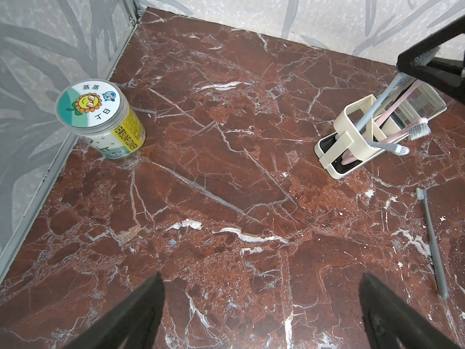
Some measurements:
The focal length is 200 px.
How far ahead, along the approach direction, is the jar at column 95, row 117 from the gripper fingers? 20.6 cm
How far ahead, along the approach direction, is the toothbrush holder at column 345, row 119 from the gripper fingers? 24.2 cm
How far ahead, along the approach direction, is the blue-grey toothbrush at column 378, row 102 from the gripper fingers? 22.4 cm
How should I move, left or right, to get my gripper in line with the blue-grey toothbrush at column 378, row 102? right
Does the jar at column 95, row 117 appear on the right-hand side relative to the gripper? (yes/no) no
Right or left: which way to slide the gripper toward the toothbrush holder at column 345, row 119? right
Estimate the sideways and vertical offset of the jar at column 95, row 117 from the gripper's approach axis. left 22.4 cm, up 3.1 cm
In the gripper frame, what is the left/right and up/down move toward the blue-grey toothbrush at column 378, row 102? right 16.5 cm, up 4.7 cm
